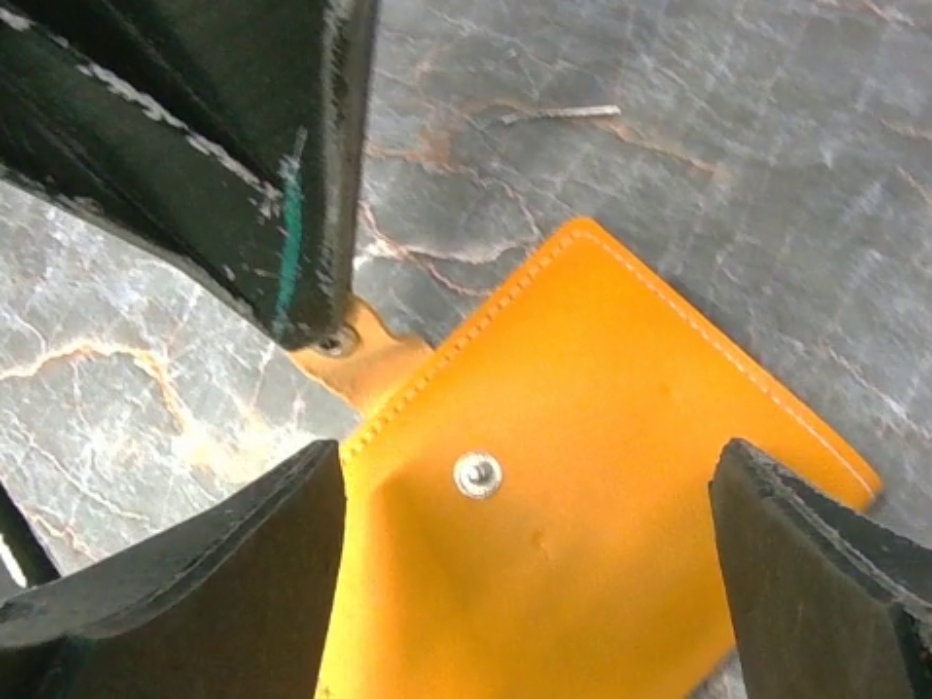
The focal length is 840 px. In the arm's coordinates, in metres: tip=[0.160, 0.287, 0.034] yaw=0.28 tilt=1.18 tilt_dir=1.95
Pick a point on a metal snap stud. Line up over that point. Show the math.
Metal snap stud: pixel (475, 466)
Spot straight below the gripper: (545, 468)
Offset right in the picture ~ -0.014 m
Offset up in the picture ~ 0.001 m
Picture right, in the arm's axes = (cos(yaw), sin(yaw)) = (cos(0.28), sin(0.28)) = (0.961, 0.276)
Picture up, in the arm's axes = (-sin(yaw), cos(yaw)) = (-0.276, 0.961)
Move = offset right * picture right + offset up * picture up = -0.014 * (0.961, 0.276) + 0.001 * (-0.276, 0.961) = (-0.014, -0.003) m
Goal = tip + move = (0.160, 0.287) + (-0.014, -0.003) = (0.146, 0.284) m
Length of the move = sqrt((-0.014)**2 + (-0.003)**2) = 0.014 m
Already lined up (within 0.02 m)? 0.014 < 0.02, so yes
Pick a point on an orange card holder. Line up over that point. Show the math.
Orange card holder: pixel (532, 625)
Spot straight below the gripper: (545, 468)
Offset right in the picture ~ -0.004 m
Offset up in the picture ~ -0.029 m
Picture right, in the arm's axes = (cos(yaw), sin(yaw)) = (cos(0.28), sin(0.28)) = (0.961, 0.276)
Picture up, in the arm's axes = (-sin(yaw), cos(yaw)) = (-0.276, 0.961)
Move = offset right * picture right + offset up * picture up = -0.004 * (0.961, 0.276) + (-0.029) * (-0.276, 0.961) = (0.004, -0.029) m
Goal = tip + move = (0.160, 0.287) + (0.004, -0.029) = (0.164, 0.258) m
Length of the move = sqrt(0.004**2 + (-0.029)**2) = 0.029 m
Already lined up (within 0.02 m)? 0.029 >= 0.02, so no
